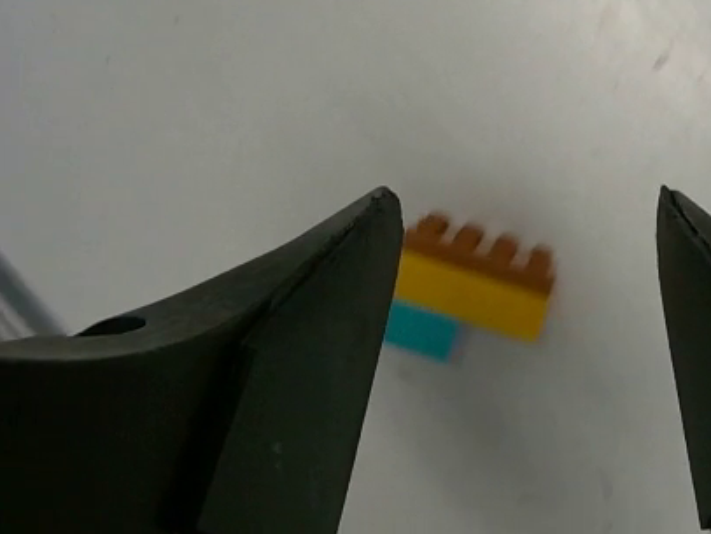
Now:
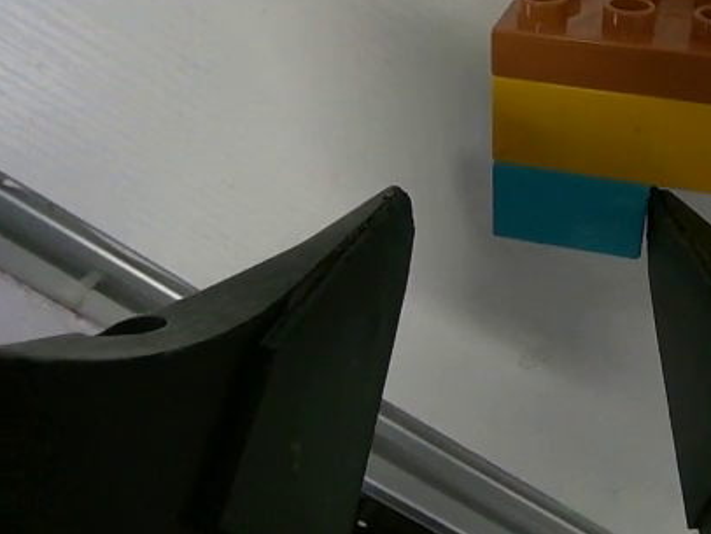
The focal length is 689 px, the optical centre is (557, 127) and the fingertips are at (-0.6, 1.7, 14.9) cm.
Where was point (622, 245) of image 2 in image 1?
[444, 354]
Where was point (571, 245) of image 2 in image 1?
[414, 351]
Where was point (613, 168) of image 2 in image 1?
[446, 309]
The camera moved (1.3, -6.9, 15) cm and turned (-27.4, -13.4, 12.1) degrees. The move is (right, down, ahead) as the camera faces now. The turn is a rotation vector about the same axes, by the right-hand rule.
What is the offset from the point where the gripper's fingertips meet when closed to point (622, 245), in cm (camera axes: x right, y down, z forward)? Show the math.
Match in image 1: (444, 354)
Lens distortion: small
With the camera's turn undone = (444, 354) rotated by (27.4, 13.4, -12.1) degrees = (623, 17)
Disparity in y = 17 - 245 = -228 px
Pixels from centre = 17 - 127 = -110 px
Depth = (focal length * move down - pixels from centre * move ahead) / disparity = (689 * (-6.9) - (-110) * 15) / (-228) = (-4754.1 - (-1650)) / (-228) = -3104.1 / (-228) = 13.6 cm
Right of the camera = (x - centre x) * depth / focal length = (622 - 557) * 13.6 / 689 = 1.3 cm
Down from the camera = (y - centre y) * depth / focal length = (245 - 127) * 13.6 / 689 = 2.3 cm
Offset = (right, down, depth) - fingertips = (1.3, 2.3, 13.6) - (-0.6, 1.7, 14.9) = (1.9, 0.6, -1.3) cm
Would the fingertips close on that exact spot? yes
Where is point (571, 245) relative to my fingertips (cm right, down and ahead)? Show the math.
Match in image 1: (414, 351)
Lens distortion: small
With the camera's turn undone = (414, 351) rotated by (27.4, 13.4, -12.1) degrees = (594, 20)
Disparity in y = 20 - 245 = -225 px
Pixels from centre = 20 - 127 = -107 px
Depth = (focal length * move down - pixels from centre * move ahead) / disparity = (689 * (-6.9) - (-107) * 15) / (-225) = (-4754.1 - (-1605)) / (-225) = -3149.1 / (-225) = 14.0 cm
Right of the camera = (x - centre x) * depth / focal length = (571 - 557) * 14.0 / 689 = 0.3 cm
Down from the camera = (y - centre y) * depth / focal length = (245 - 127) * 14.0 / 689 = 2.4 cm
Offset = (right, down, depth) - fingertips = (0.3, 2.4, 14.0) - (-0.6, 1.7, 14.9) = (0.9, 0.7, -0.9) cm
Would the fingertips close on that exact spot? yes
